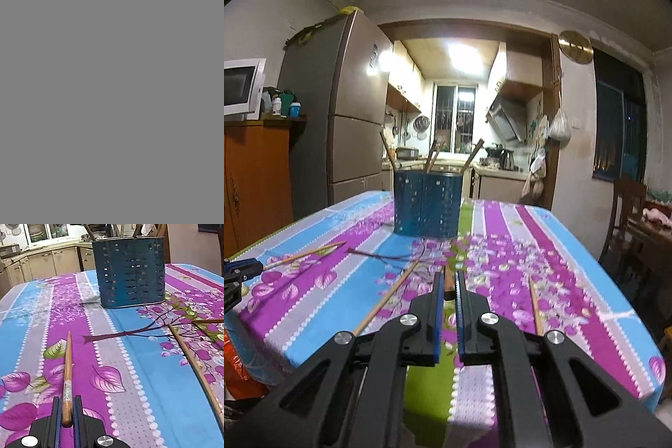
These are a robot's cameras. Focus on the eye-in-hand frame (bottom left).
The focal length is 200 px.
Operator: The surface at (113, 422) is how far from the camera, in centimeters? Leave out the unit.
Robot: 18.0
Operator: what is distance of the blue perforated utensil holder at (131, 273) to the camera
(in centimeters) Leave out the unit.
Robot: 39.0
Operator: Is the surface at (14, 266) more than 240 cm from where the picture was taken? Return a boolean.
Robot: false
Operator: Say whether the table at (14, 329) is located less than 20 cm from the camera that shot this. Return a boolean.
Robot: false
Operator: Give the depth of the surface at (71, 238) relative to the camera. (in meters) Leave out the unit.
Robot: 3.264
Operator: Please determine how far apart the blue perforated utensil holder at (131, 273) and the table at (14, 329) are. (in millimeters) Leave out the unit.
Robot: 264
